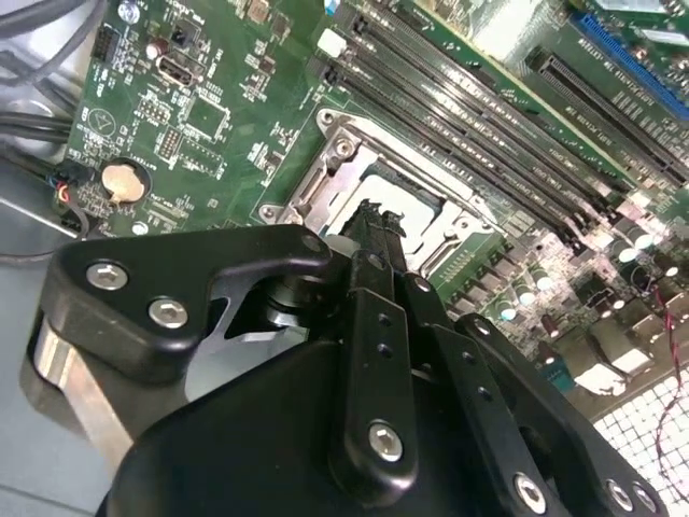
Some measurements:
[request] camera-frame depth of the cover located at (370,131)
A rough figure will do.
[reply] approx. 19 centimeters
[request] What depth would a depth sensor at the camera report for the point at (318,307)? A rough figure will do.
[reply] approx. 11 centimeters
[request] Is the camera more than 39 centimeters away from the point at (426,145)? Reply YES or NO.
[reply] NO
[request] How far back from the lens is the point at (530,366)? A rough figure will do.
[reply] approx. 11 centimeters
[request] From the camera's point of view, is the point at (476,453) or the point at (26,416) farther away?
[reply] the point at (26,416)
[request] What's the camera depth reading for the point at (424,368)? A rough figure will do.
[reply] approx. 10 centimeters
